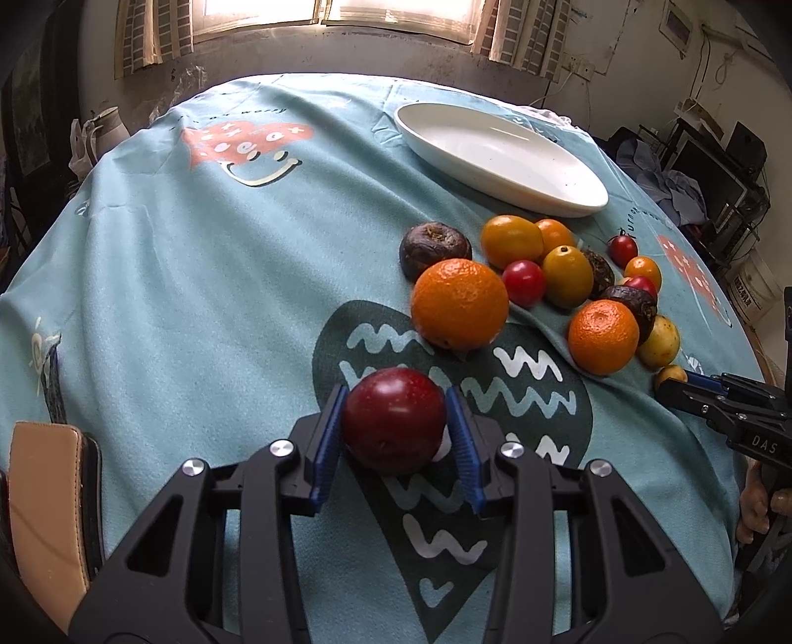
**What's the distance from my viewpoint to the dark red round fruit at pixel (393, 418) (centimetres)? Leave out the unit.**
9.5

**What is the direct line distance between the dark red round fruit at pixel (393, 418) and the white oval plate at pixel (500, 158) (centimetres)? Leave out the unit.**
33.2

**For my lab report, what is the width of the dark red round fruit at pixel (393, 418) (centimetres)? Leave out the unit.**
3.7

